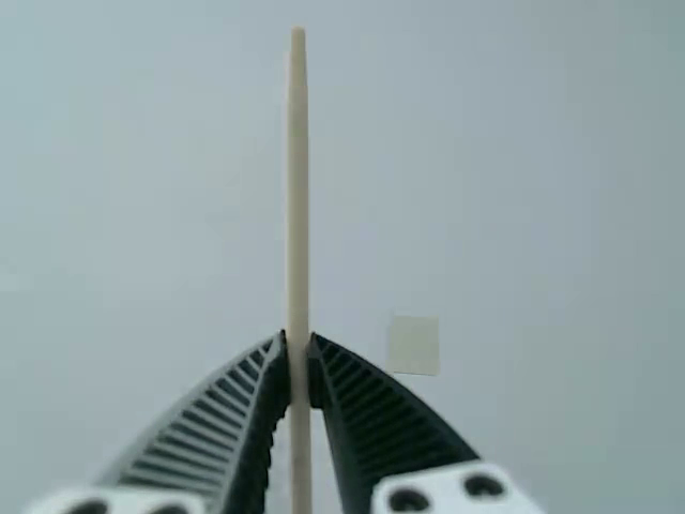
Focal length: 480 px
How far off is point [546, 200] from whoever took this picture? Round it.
Maybe 53cm.
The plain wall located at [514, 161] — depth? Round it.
I'd say 53cm.
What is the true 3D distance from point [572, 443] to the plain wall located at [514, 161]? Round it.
About 30cm, straight-line.
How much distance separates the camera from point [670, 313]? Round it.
Point [670, 313] sits about 54cm away.
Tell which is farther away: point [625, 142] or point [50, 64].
Point [625, 142] is the farther one.
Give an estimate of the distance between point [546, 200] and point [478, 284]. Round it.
Approximately 12cm.
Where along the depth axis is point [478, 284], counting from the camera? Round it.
51cm from the camera.
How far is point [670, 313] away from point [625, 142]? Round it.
Best guess: 20cm.
